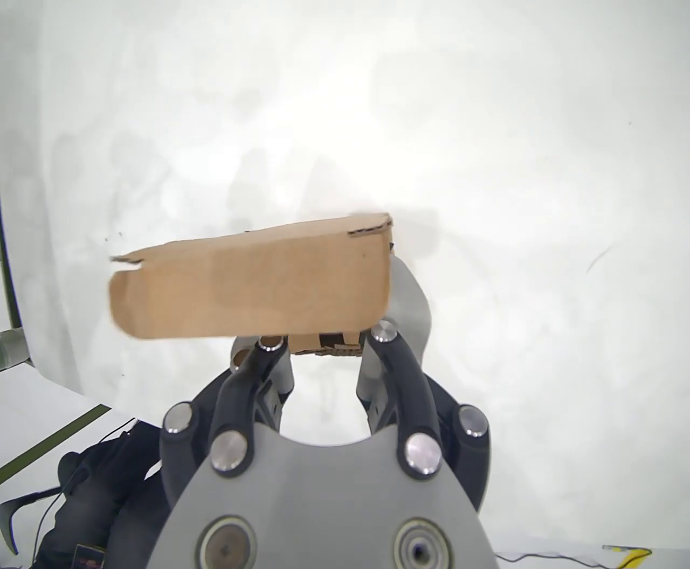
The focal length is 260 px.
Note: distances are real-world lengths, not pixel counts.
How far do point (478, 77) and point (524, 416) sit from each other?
0.913 ft

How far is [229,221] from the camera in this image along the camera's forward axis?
0.773 ft

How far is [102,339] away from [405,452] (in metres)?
0.399

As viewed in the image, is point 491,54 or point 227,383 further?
point 491,54

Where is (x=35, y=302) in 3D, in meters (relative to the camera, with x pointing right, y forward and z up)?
(-0.396, 0.333, -0.033)

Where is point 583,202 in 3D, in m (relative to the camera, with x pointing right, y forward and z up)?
(0.184, 0.168, 0.054)

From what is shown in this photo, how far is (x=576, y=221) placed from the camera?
0.172m

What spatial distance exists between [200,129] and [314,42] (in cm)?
11.8

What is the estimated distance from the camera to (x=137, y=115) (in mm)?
230

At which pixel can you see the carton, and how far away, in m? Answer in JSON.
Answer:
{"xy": [252, 286], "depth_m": 0.078}

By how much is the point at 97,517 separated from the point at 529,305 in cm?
95.9

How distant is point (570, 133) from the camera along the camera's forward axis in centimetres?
15.9

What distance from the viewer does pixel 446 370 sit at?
224 millimetres

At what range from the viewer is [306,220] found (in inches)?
8.63

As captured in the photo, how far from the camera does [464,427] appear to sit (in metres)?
0.065

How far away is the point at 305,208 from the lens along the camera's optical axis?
21.7 centimetres

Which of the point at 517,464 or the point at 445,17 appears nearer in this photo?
the point at 445,17

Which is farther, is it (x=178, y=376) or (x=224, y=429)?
(x=178, y=376)
